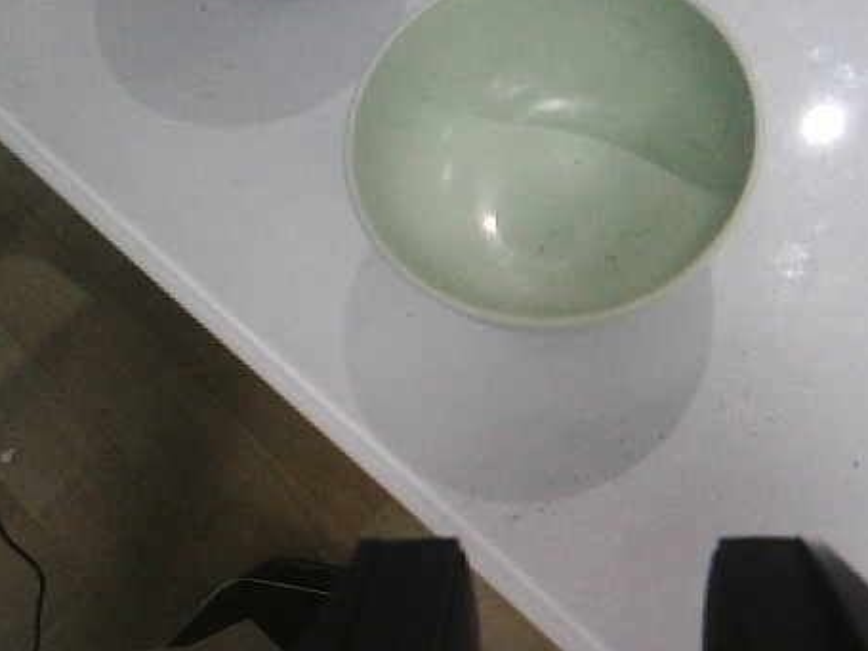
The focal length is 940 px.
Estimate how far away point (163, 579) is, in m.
1.14
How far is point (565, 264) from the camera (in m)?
0.35
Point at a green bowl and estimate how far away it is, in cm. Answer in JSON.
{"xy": [550, 147], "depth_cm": 35.2}
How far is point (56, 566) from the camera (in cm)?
115.2
